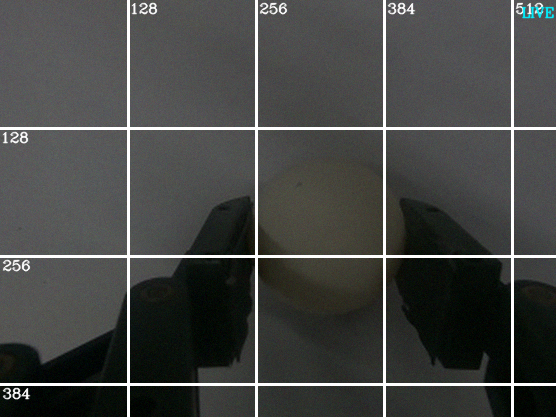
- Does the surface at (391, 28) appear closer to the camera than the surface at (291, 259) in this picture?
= no
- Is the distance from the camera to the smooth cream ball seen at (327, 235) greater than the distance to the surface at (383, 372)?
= no
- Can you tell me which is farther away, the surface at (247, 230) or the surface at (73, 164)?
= surface at (73, 164)
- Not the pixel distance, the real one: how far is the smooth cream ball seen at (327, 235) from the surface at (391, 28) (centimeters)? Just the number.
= 8.9
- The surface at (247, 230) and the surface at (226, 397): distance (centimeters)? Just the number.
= 6.3
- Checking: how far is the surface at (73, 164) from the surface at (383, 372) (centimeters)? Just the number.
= 11.5
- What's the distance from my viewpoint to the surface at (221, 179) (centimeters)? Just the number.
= 11.9
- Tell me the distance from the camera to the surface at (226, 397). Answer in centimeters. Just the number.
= 11.3
